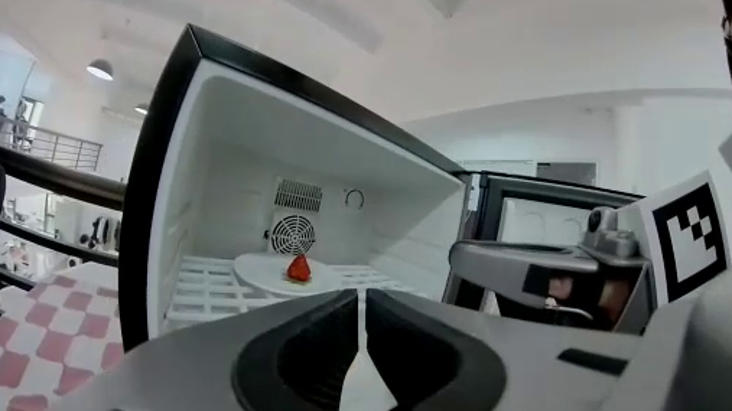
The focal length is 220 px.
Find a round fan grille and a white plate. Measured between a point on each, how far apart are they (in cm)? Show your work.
Round fan grille: at (293, 234), depth ≈ 36.4 cm
White plate: at (257, 270), depth ≈ 27.4 cm
Offset across the image ≈ 4.2 cm
Depth offset = 36.4 - 27.4 = 9.0 cm
Distance = √(offset across the image² + depth offset²) = √(4.2² + 9.0²) = 9.9 cm
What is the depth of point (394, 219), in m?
0.427
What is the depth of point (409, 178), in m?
0.328
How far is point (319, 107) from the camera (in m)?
0.175
